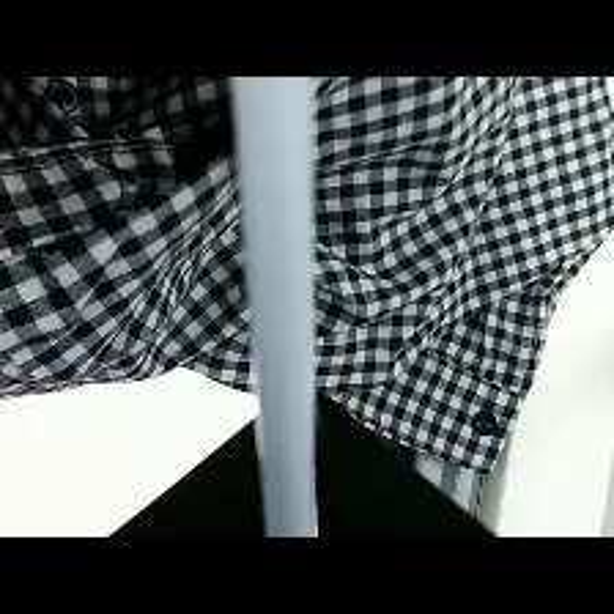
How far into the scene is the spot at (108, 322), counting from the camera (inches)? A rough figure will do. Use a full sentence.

The estimated depth of the spot at (108, 322) from the camera is 8 in.

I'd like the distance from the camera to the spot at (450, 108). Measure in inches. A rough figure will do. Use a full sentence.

The spot at (450, 108) lies at roughly 8 in from the camera.

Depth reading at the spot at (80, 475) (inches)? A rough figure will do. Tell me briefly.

The scene depth at the spot at (80, 475) is 10 in.

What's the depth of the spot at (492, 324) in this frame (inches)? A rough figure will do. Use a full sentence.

From the viewpoint of this photo, the spot at (492, 324) is 12 in away.

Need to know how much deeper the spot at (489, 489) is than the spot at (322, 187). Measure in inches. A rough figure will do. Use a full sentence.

The depth of the spot at (489, 489) exceeds that of the spot at (322, 187) by 4 in.

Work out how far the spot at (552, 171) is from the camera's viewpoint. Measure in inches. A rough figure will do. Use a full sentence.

The z-distance from the camera to the spot at (552, 171) is 11 in.

